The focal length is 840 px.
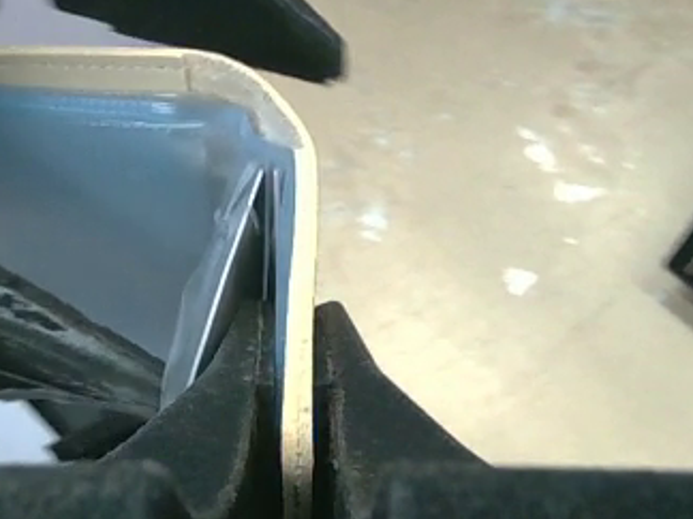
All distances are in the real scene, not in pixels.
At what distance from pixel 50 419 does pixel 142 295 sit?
0.275 metres

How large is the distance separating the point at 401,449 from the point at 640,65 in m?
0.558

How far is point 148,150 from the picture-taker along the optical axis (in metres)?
0.169

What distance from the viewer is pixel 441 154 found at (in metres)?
0.600

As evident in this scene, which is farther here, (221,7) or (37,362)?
(221,7)

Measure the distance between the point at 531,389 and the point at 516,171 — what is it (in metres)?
0.150

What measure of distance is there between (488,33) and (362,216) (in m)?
0.169

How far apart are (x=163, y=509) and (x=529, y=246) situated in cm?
53.7

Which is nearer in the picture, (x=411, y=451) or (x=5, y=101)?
(x=411, y=451)

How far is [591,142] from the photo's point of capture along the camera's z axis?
57.4 cm

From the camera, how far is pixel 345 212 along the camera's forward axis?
0.605 m

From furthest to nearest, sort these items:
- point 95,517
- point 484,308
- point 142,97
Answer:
1. point 484,308
2. point 142,97
3. point 95,517

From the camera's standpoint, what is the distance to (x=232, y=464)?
0.080 meters

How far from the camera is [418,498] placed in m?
0.035

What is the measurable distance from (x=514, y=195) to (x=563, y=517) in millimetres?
554

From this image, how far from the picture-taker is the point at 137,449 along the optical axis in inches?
3.32

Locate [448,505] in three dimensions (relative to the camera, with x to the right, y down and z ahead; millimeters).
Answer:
(4, 10, 34)

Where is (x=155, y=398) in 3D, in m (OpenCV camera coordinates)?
(-0.033, 0.024, 0.143)

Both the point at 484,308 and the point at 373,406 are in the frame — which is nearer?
the point at 373,406

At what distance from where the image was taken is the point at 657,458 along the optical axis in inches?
19.59

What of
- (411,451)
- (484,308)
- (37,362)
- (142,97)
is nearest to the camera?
(411,451)

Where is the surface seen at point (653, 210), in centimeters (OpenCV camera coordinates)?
(19.6, -3.2, 54.7)

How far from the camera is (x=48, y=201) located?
0.587 feet
